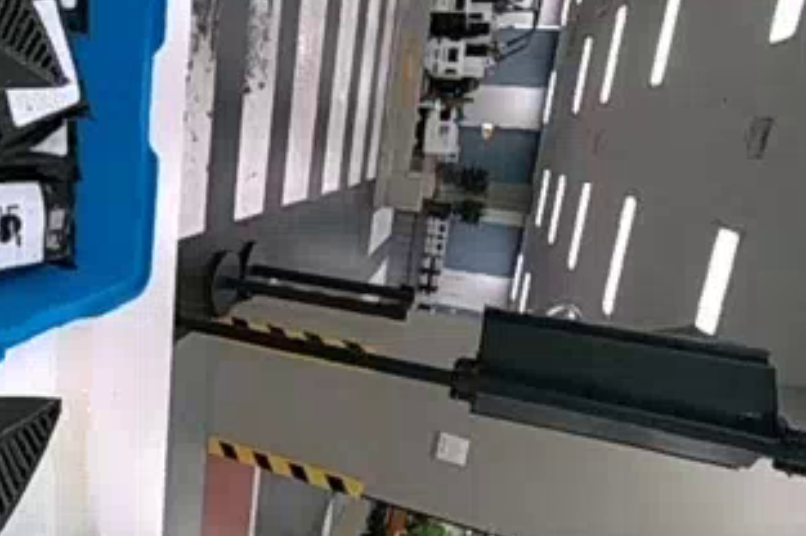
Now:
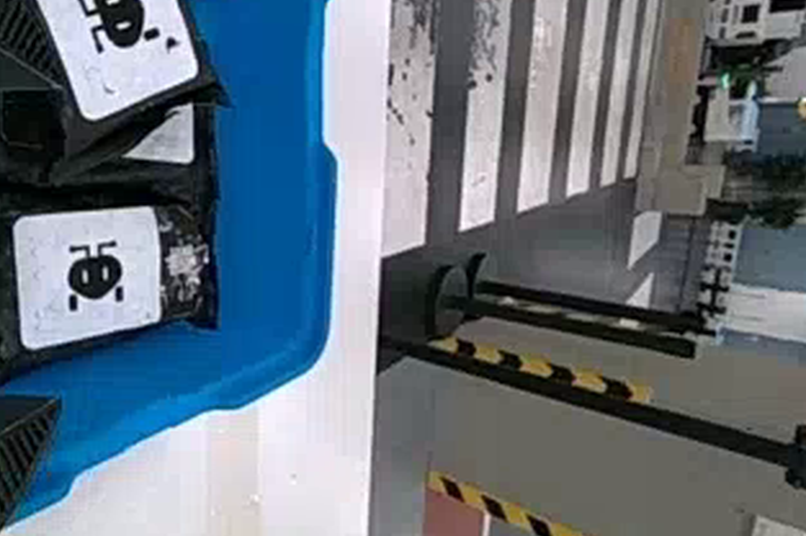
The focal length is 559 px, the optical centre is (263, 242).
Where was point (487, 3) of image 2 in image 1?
[260, 20]
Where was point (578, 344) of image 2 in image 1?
[325, 315]
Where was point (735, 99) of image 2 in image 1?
[443, 120]
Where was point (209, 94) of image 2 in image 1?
[83, 112]
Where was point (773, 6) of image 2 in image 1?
[467, 51]
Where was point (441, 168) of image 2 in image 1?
[220, 166]
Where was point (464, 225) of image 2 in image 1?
[238, 215]
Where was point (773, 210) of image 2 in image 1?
[468, 209]
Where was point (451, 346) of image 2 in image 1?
[228, 322]
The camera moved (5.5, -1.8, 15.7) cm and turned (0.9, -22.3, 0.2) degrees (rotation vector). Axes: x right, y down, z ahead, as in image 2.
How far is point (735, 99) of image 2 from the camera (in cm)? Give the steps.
Same point in image 1: (443, 120)
Lens distortion: small
Corrected for the turn = (443, 120) rotated by (-0.9, 22.3, -0.2) degrees = (733, 99)
Parallax in x = 733 - 735 = -2 px, too small to triangulate
Depth ≈ 692.8 cm
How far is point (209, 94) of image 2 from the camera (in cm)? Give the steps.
Same point in image 1: (83, 112)
Lens distortion: small
Corrected for the turn = (83, 112) rotated by (-0.9, 22.3, -0.2) degrees = (306, 127)
Parallax in x = 306 - 209 = 97 px
Pixels from centre = 306 - 263 = 43 px
Depth = (focal length · move right - pixels from centre · move ahead) / parallax = (559 · 5.5 - 43 · 15.7) / 97 = (3074.5 - 675.1) / 97 = 2399.4 / 97 = 24.7 cm
